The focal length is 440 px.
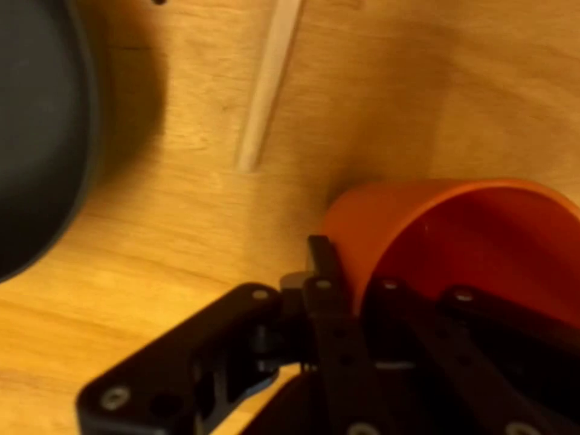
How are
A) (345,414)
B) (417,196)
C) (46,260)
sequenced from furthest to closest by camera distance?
1. (46,260)
2. (417,196)
3. (345,414)

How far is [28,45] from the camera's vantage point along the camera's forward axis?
20.8 cm

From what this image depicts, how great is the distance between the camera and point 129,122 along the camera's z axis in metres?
0.223

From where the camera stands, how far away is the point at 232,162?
0.229 meters

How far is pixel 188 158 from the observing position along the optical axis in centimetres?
22.9

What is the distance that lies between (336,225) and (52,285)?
0.184m

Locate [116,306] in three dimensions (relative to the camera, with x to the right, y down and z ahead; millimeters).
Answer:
(-105, 54, 259)

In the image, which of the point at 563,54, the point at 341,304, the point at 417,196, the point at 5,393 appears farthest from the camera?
the point at 5,393

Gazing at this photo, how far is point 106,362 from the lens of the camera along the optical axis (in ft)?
0.896

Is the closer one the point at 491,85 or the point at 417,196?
the point at 417,196

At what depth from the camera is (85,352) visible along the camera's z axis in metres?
0.271

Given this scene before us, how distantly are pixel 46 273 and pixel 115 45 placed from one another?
0.457ft

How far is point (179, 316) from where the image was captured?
26.0 centimetres

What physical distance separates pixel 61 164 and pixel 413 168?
0.591 ft

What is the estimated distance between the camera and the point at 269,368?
123mm

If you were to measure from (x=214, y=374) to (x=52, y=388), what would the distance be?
23.9cm

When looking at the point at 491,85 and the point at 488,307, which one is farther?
the point at 491,85

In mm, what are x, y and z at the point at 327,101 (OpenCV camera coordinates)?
(18, -56, 217)

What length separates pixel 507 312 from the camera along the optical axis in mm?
118

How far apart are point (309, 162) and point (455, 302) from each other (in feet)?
0.399

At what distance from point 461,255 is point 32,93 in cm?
22.0

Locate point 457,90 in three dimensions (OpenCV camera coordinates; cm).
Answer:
(7.7, -5.9, 21.4)
